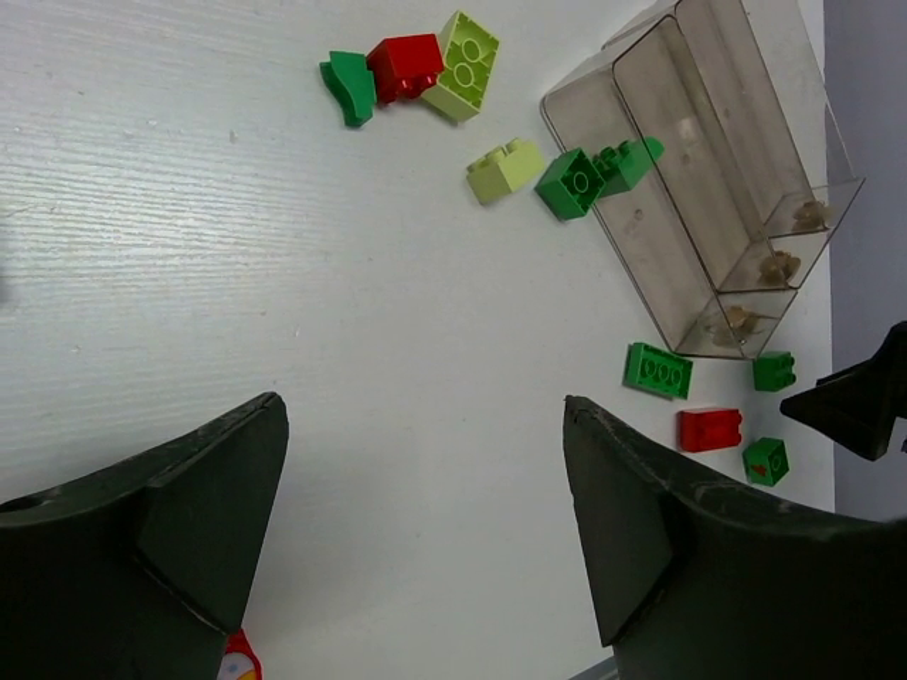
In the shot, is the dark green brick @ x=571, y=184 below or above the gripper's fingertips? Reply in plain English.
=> The dark green brick @ x=571, y=184 appears above the gripper's fingertips in the shot.
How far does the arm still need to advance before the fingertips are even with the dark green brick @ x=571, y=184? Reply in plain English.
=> The fingertips would come level with the dark green brick @ x=571, y=184 after a forward move of 22.3 cm.
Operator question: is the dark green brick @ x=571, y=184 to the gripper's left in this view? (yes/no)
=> No.
